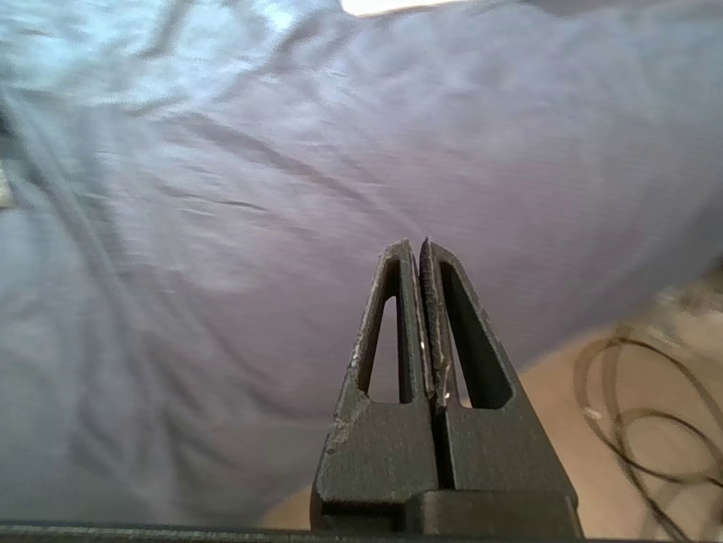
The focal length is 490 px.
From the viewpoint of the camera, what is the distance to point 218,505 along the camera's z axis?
413mm

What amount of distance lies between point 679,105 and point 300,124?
1.368 feet

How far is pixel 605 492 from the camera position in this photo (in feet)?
3.101

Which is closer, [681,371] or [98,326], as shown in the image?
[98,326]

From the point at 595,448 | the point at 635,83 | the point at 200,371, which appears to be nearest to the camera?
the point at 200,371

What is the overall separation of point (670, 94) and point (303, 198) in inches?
16.77

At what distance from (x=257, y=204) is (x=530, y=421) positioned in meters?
0.402

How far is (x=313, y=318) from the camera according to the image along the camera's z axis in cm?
41.1

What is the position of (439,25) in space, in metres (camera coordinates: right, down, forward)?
(0.101, -0.320, 0.626)

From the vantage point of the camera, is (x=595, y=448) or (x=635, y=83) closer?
(x=635, y=83)

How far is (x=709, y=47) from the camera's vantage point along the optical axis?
559mm

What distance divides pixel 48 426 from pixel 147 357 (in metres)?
0.086

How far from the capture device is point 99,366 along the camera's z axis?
0.383 metres

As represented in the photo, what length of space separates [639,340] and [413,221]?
0.890 metres

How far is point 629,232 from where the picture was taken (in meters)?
0.505

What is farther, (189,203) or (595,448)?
(595,448)

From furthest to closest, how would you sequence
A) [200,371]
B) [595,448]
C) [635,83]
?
[595,448], [635,83], [200,371]

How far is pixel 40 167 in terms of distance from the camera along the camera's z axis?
486 mm

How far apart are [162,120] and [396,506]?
55.1 centimetres

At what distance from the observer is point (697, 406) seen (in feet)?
3.319

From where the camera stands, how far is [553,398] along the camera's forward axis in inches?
41.09

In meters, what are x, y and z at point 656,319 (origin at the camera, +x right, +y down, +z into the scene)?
(0.685, 0.111, 1.100)

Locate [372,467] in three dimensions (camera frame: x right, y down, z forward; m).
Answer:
(0.002, 0.030, 0.074)
